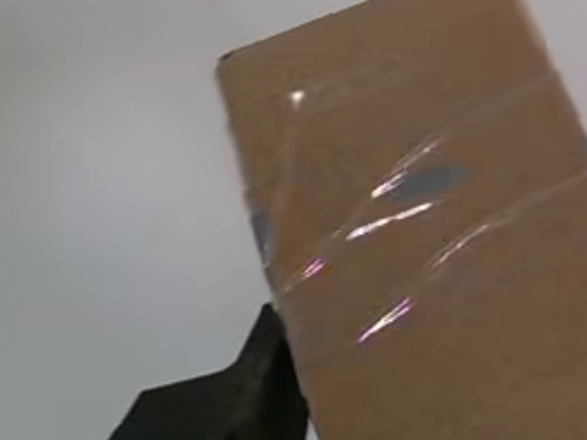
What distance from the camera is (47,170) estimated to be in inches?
19.10

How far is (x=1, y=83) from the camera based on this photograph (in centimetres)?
51.6

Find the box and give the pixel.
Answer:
[485,342]

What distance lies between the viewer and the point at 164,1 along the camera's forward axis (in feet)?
1.690

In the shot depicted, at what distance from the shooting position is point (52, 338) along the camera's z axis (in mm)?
445

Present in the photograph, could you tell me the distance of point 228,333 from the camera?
0.425m

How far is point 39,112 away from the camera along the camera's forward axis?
50.2cm

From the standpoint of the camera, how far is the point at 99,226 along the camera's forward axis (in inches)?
18.25

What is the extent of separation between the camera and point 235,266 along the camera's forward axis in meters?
0.438
